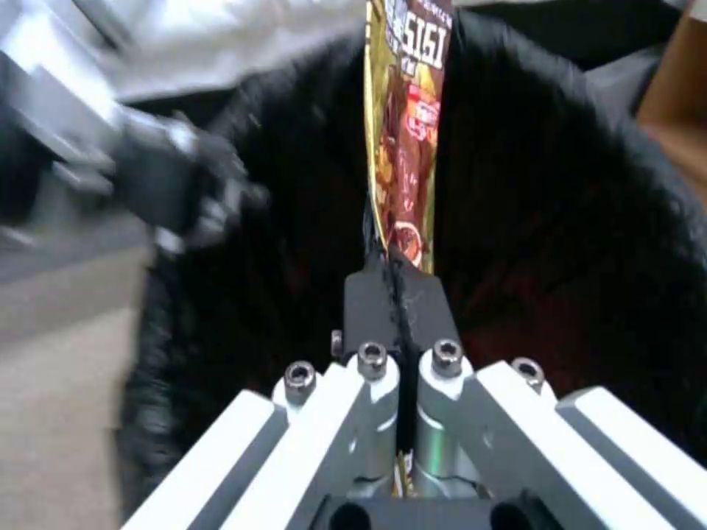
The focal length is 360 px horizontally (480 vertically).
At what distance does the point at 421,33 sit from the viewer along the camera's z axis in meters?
0.15

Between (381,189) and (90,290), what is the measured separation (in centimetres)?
64.6

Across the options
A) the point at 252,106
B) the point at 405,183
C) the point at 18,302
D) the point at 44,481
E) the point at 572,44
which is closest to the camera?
the point at 405,183

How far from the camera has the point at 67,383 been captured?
510 mm

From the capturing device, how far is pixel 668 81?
913mm

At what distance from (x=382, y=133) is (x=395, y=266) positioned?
1.71 inches

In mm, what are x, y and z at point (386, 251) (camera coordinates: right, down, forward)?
(12, -4, 136)

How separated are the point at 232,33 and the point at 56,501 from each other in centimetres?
49.2

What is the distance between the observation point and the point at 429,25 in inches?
5.82

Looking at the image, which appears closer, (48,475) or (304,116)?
(304,116)

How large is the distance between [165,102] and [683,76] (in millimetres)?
1200

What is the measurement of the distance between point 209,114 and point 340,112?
1.291 ft

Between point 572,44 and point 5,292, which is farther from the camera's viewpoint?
point 572,44

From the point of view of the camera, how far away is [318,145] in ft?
0.77

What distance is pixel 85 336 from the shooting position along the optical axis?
557 mm

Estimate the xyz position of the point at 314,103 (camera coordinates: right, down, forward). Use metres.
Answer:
(-0.025, -0.077, 0.228)

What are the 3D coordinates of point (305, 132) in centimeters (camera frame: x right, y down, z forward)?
(-3.1, -6.4, 23.2)

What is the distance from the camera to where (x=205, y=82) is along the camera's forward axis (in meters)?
0.49

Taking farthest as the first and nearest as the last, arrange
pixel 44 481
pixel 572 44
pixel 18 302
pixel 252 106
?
pixel 572 44, pixel 18 302, pixel 44 481, pixel 252 106

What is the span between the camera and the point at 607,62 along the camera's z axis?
0.88m

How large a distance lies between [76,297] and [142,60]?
33.3 centimetres

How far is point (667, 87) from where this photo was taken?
92.0 centimetres

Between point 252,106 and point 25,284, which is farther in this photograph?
point 25,284
